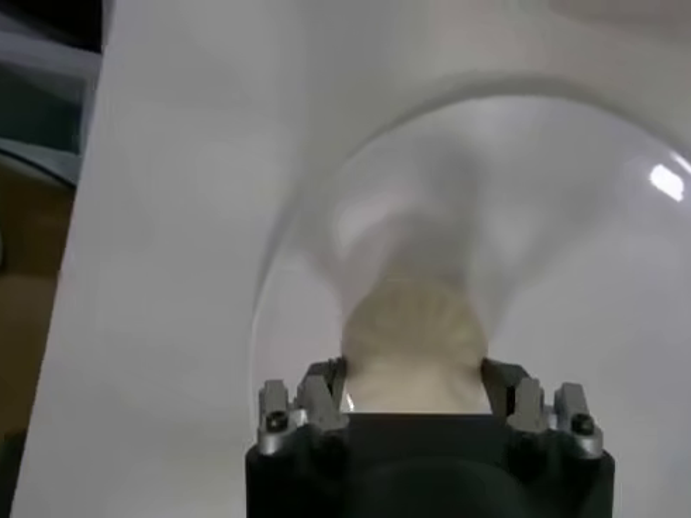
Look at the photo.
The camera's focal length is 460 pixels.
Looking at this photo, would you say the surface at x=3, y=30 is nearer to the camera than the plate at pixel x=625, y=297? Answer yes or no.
no
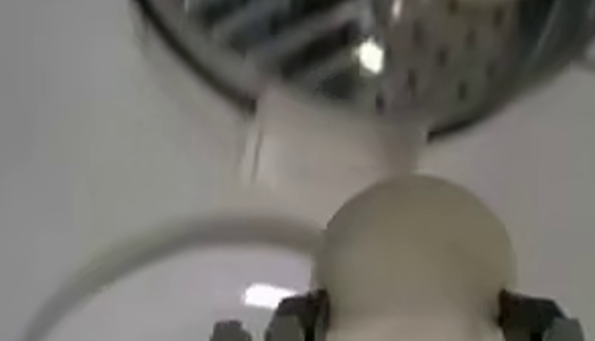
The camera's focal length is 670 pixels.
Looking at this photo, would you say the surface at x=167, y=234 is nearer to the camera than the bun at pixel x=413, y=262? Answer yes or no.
no
